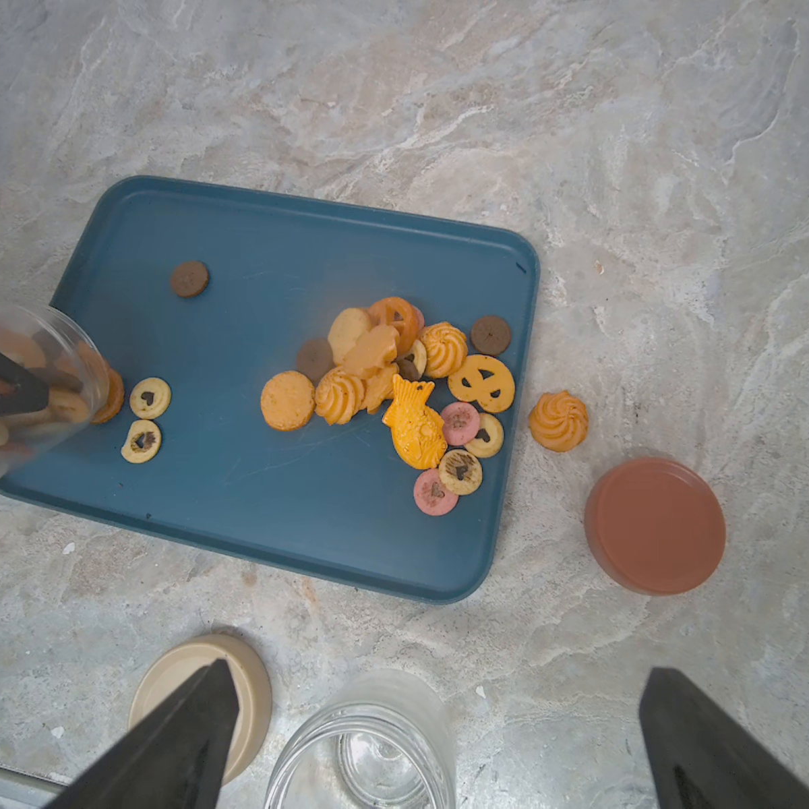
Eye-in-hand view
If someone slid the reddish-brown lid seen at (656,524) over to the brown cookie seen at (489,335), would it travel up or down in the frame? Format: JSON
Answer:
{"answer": "up"}
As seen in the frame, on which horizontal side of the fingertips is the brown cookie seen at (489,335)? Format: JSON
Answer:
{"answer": "right"}
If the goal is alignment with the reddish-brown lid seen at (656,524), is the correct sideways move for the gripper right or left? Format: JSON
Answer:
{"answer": "right"}
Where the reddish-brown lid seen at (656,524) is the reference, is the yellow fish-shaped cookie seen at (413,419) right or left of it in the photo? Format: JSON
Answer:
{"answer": "left"}
